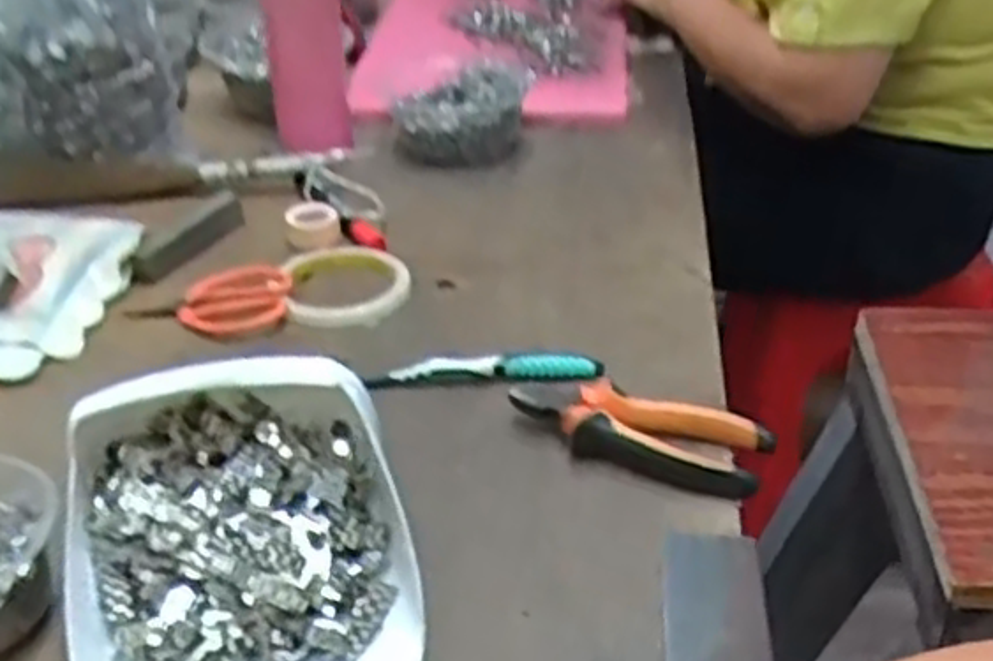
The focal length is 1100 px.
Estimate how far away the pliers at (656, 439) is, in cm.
62.7
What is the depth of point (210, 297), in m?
0.734
